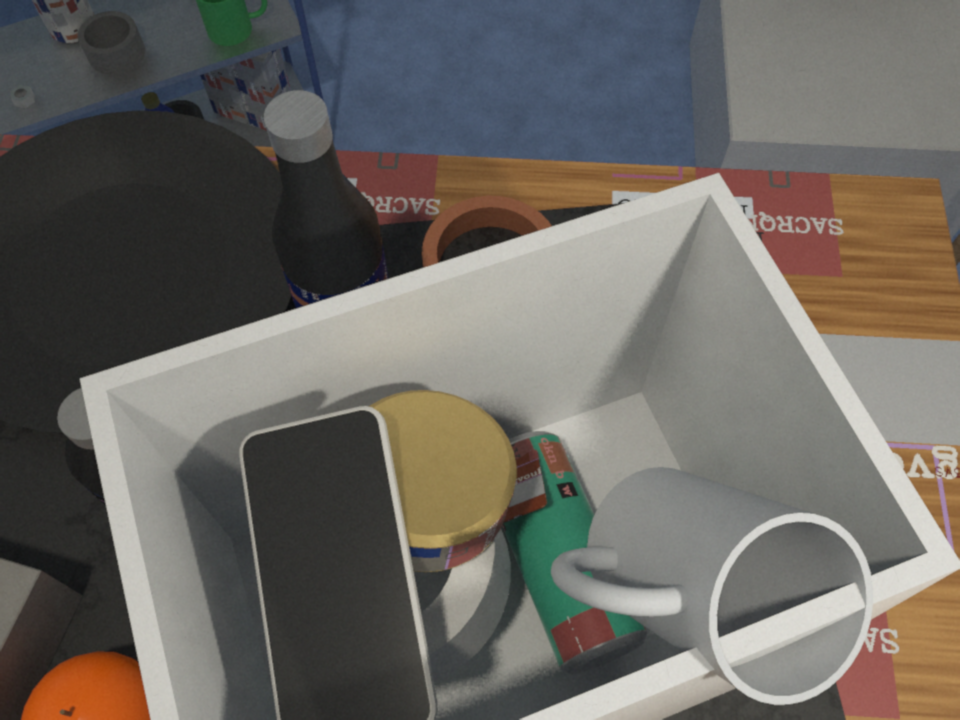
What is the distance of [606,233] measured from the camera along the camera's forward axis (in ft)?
1.43

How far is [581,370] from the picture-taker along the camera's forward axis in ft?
1.84

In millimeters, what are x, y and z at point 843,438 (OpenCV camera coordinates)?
(152, 33, 394)

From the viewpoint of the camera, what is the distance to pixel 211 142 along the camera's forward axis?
712 millimetres

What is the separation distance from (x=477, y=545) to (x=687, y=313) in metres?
0.17

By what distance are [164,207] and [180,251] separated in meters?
0.04

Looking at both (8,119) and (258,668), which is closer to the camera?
(258,668)

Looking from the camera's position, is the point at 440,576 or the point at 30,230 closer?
the point at 440,576

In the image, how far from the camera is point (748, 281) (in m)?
0.43

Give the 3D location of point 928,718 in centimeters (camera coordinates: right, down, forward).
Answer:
(25.7, 20.6, 54.1)

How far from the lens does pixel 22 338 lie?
65.0 centimetres

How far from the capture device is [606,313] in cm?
50.7

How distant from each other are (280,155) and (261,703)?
0.29 m

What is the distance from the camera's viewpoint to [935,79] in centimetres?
162.6

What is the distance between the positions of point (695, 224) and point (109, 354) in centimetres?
40.9

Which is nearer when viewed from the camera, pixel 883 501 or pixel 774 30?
pixel 883 501

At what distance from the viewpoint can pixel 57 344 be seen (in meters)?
0.65
